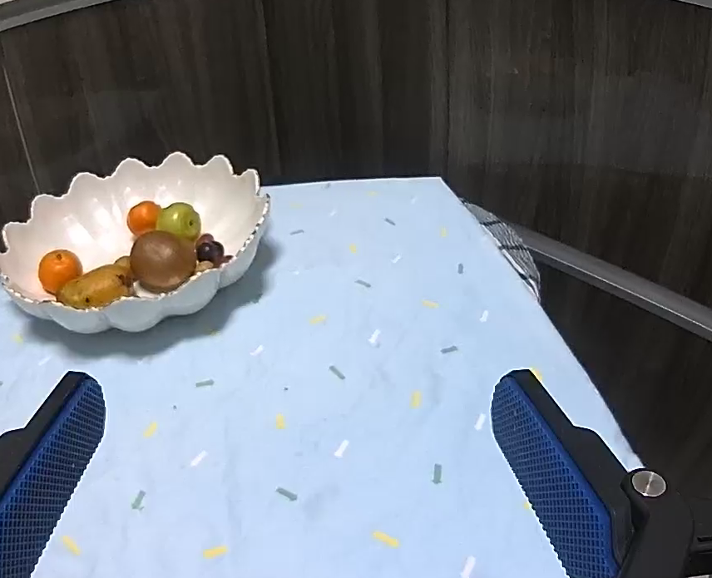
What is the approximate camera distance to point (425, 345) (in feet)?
1.34

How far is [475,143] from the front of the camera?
2.014 ft

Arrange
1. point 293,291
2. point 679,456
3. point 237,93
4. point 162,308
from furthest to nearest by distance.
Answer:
point 237,93 → point 679,456 → point 293,291 → point 162,308

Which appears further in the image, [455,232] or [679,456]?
[679,456]

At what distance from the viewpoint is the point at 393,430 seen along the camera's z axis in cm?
34.3

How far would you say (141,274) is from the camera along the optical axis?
0.44 meters

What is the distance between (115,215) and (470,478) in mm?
474

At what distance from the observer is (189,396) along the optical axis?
37.0 centimetres

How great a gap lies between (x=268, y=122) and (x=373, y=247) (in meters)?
0.48

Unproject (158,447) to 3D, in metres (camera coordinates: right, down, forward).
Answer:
(-0.135, 0.114, 0.330)

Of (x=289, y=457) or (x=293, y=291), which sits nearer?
(x=289, y=457)

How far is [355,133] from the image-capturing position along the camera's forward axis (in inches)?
29.94

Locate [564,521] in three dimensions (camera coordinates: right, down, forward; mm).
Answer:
(38, 43, 81)

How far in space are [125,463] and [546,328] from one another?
338 millimetres

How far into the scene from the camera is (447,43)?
22.29 inches

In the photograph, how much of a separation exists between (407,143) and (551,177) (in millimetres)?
221

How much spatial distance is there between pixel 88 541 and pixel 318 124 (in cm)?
71.0

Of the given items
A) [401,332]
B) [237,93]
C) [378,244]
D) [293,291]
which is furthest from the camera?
[237,93]

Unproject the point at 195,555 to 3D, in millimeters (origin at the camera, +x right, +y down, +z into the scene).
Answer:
(-89, 160, 264)

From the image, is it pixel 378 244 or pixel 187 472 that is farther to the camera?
pixel 378 244

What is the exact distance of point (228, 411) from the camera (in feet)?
1.18

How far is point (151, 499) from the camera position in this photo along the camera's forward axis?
29.5 centimetres

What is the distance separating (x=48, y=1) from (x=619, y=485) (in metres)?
0.76
